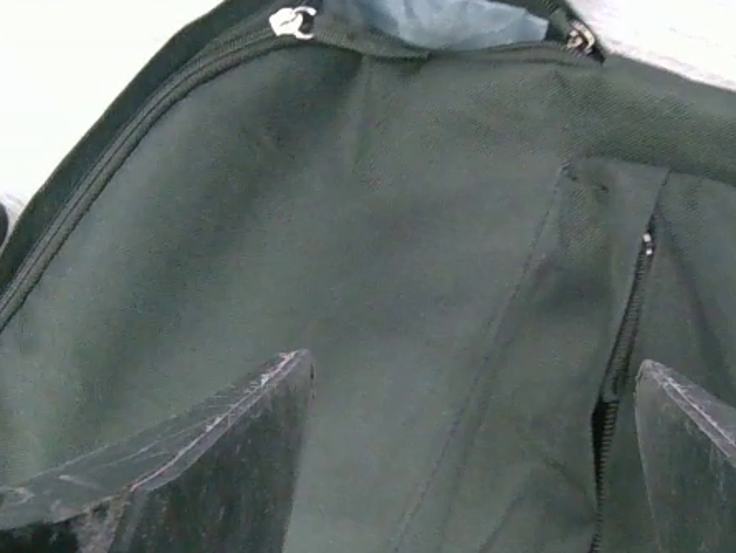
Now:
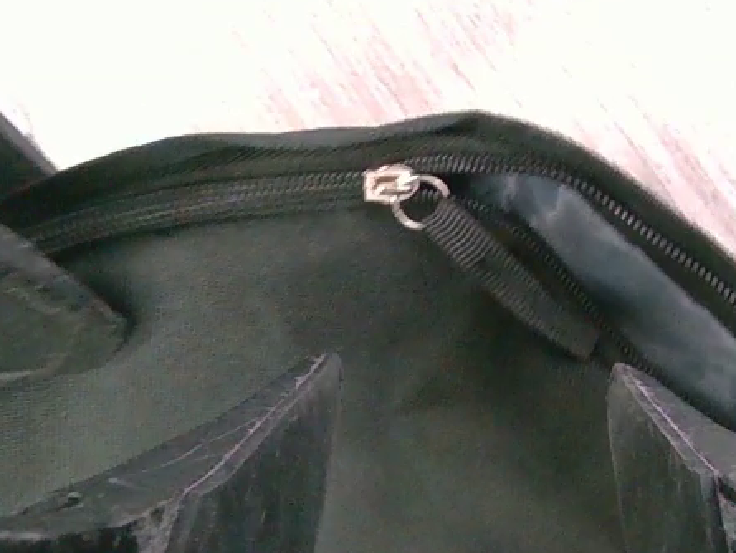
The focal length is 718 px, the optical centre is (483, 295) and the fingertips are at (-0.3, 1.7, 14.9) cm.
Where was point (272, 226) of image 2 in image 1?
[237, 70]
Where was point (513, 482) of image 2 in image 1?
[478, 169]
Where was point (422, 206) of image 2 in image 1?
[307, 25]
